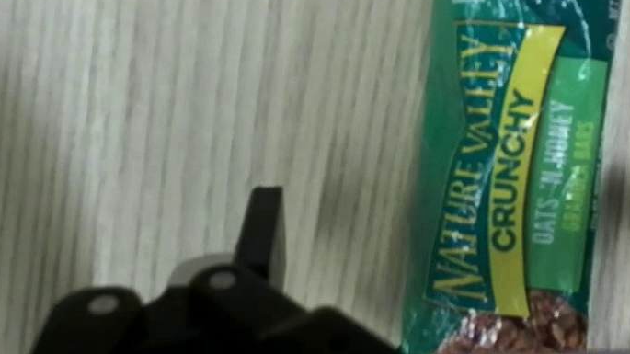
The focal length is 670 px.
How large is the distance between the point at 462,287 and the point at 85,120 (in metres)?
0.11

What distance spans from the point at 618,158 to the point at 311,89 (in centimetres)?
8.2

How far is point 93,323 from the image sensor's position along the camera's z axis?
10.4 centimetres

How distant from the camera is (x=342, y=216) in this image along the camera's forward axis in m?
0.18

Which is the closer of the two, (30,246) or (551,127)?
(551,127)

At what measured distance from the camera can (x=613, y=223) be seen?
0.567ft

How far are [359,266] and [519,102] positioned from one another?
0.06 metres

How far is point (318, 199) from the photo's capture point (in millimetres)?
181

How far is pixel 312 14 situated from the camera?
17.6cm

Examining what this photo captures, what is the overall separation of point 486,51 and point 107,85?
0.335 ft

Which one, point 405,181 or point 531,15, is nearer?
point 531,15

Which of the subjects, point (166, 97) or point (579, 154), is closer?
point (579, 154)

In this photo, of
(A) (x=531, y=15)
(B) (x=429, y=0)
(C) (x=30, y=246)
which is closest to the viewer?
(A) (x=531, y=15)

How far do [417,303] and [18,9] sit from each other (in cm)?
13.2

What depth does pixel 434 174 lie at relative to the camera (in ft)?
0.53

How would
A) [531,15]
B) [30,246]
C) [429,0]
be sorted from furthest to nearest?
[30,246]
[429,0]
[531,15]

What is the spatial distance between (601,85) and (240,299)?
3.69 inches

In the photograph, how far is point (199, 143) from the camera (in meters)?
0.18

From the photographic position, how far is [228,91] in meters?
0.18

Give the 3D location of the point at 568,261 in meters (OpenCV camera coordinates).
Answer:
(0.058, 0.019, 0.152)

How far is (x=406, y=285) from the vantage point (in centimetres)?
16.9

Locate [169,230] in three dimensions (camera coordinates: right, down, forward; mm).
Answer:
(-40, 14, 187)

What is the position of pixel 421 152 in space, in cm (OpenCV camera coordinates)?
(2.7, -0.6, 16.9)
